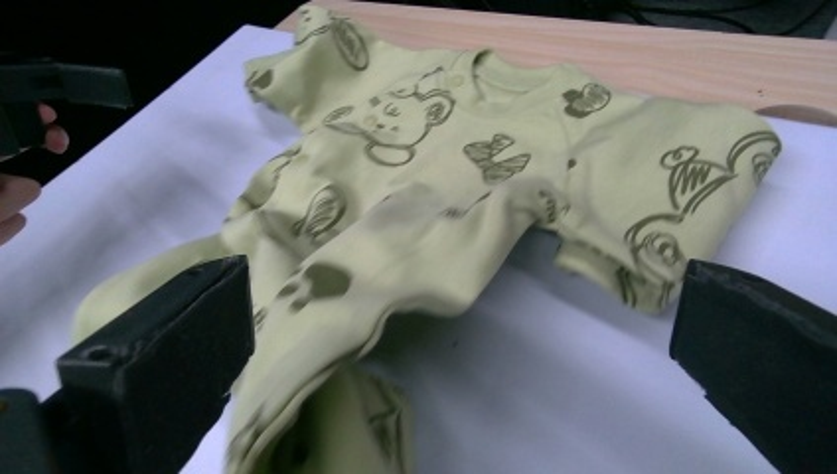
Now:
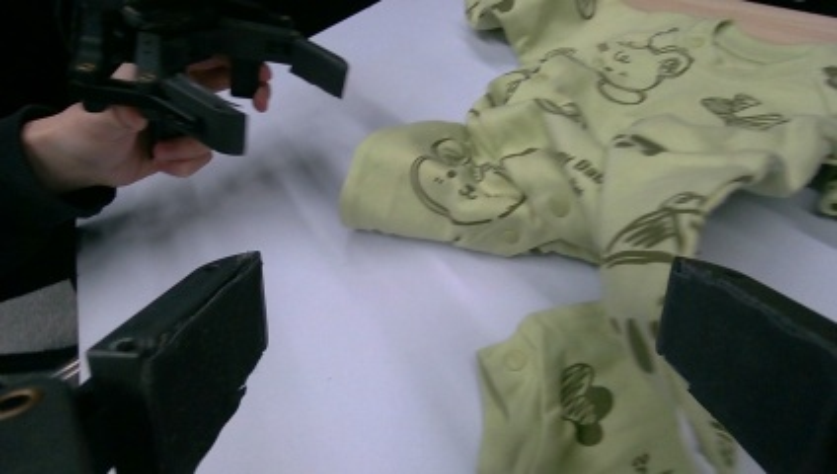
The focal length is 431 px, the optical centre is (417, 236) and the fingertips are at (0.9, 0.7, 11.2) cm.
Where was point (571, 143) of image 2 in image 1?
[316, 245]
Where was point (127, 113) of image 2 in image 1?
out of view
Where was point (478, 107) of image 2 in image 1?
[234, 213]
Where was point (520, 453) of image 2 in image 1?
out of view
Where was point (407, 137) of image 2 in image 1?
[131, 285]
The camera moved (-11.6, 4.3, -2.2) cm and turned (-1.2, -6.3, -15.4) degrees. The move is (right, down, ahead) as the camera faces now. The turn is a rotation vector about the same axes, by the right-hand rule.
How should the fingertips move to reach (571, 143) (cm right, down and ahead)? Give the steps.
Same point in image 1: (316, 245)
Lens distortion: small
Without the rotation = (316, 245) rotated by (1.2, 6.3, 15.4) degrees = (367, 216)
Shift in x = 367 - 571 = -204 px
Pixels from centre = 367 - 417 = -50 px
Depth = (focal length * move right - pixels from centre * move ahead) / shift = (431 * (-11.6) - (-50) * (-2.2)) / (-204) = (-4999.6 - 110) / (-204) = -5109.6 / (-204) = 25.0 cm
Right of the camera = (x - centre x) * depth / focal length = (571 - 417) * 25.0 / 431 = 8.9 cm
Down from the camera = (y - centre y) * depth / focal length = (143 - 236) * 25.0 / 431 = -5.4 cm
From the fingertips = (right, down, depth) - fingertips = (8.9, -5.4, 25.0) - (0.9, 0.7, 11.2) = (8.0, -6.1, 13.8) cm
Between the fingers? no
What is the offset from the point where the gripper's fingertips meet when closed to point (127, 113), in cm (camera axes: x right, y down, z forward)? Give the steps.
Same point in image 1: out of view, so can't triangulate
Estimated depth ~ 24.7 cm
Right of the camera ~ -16.8 cm
Down from the camera ~ -7.1 cm
From the fingertips = (right, down, depth) - fingertips = (-16.8, -7.1, 24.7) - (0.9, 0.7, 11.2) = (-17.7, -7.8, 13.5) cm
Between the fingers? no
